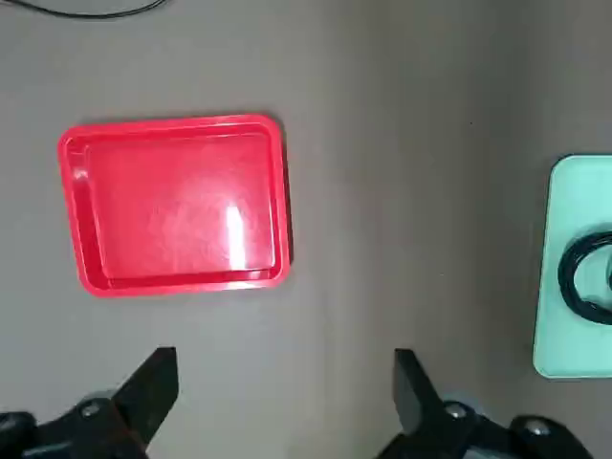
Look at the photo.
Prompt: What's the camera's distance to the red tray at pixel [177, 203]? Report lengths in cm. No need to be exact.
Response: approx. 58 centimeters

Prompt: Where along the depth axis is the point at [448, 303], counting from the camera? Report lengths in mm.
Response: approx. 622 millimeters

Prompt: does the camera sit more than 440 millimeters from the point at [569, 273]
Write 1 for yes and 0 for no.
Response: 1

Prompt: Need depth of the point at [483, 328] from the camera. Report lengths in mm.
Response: approx. 630 millimeters

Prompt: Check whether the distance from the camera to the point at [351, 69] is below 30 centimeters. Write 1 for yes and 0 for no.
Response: 0

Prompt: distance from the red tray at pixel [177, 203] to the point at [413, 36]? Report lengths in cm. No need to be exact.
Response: approx. 44 centimeters

